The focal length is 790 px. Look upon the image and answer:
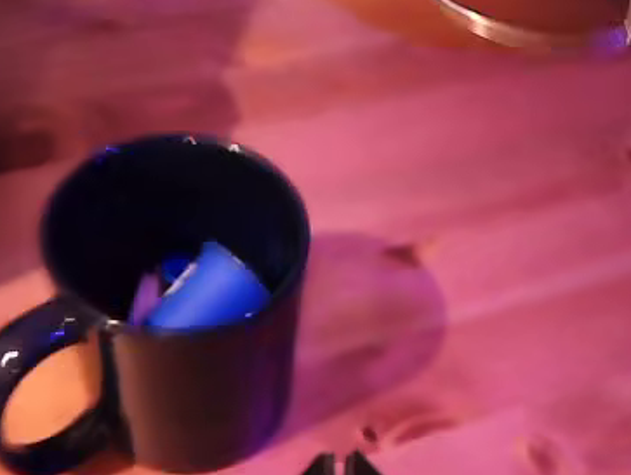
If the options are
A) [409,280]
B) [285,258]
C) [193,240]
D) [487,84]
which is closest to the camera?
[285,258]

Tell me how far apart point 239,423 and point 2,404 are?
7.7 centimetres

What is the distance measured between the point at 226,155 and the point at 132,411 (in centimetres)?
9.0

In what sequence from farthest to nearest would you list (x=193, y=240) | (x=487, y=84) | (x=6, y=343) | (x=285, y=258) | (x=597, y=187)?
(x=487, y=84) > (x=597, y=187) > (x=193, y=240) > (x=285, y=258) > (x=6, y=343)

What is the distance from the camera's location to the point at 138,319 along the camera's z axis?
0.28 m

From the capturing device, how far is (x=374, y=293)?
1.155 feet

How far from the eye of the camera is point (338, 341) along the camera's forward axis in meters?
0.33

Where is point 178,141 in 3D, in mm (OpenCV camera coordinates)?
(-46, -32, 265)

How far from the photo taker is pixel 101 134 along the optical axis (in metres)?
0.40

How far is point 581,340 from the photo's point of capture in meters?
0.35

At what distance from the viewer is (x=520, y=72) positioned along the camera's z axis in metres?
0.46

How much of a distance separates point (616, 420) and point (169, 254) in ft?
0.63

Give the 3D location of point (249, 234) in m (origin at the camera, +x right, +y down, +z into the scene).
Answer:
(-0.023, -0.001, 0.280)

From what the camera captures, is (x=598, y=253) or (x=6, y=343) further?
(x=598, y=253)

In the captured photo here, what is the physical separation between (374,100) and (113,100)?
0.14m

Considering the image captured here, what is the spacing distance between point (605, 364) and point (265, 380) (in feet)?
0.53

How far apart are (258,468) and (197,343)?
9.5 cm

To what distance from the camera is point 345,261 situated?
1.187 ft

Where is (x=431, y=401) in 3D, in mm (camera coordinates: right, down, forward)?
(48, 67, 319)

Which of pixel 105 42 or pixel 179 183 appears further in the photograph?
pixel 105 42

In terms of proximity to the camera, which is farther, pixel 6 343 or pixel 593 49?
pixel 593 49

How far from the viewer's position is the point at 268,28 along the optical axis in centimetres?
46.4

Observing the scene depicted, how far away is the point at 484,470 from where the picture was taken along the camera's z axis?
0.990 ft
